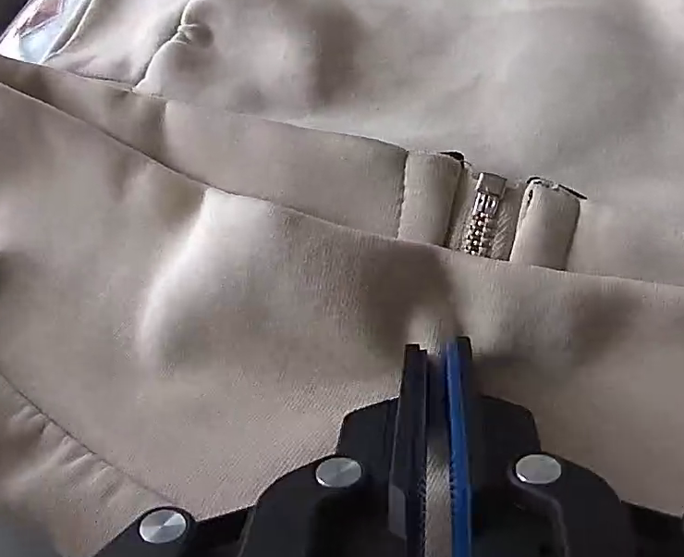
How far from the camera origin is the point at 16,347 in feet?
0.558

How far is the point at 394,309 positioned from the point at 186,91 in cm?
10.9

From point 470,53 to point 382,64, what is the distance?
0.031 m

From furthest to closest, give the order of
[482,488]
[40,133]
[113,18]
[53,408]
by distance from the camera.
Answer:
[113,18]
[40,133]
[53,408]
[482,488]

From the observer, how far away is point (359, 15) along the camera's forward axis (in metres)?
0.197

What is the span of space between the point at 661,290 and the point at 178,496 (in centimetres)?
13.1

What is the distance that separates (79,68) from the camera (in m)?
0.207

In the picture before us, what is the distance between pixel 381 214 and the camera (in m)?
0.147

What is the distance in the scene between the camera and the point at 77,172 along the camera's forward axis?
17.9 cm

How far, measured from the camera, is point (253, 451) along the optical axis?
136 millimetres

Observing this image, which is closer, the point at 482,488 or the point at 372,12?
the point at 482,488

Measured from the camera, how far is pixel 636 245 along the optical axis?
0.417 ft

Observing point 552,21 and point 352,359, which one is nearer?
point 352,359

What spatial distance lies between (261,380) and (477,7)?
0.495 ft

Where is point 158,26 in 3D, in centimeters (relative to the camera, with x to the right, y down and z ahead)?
(-7.7, -9.8, 20.6)

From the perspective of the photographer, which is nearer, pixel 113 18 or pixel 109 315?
pixel 109 315

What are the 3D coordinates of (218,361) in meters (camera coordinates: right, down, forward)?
(-0.033, 0.022, 0.146)

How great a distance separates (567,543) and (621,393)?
0.216 feet

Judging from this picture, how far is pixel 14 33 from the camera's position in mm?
282

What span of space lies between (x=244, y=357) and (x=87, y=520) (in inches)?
2.62

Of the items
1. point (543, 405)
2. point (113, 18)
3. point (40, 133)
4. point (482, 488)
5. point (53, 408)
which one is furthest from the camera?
point (113, 18)

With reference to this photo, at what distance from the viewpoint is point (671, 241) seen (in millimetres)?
125

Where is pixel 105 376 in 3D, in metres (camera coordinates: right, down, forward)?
(-0.070, 0.029, 0.156)
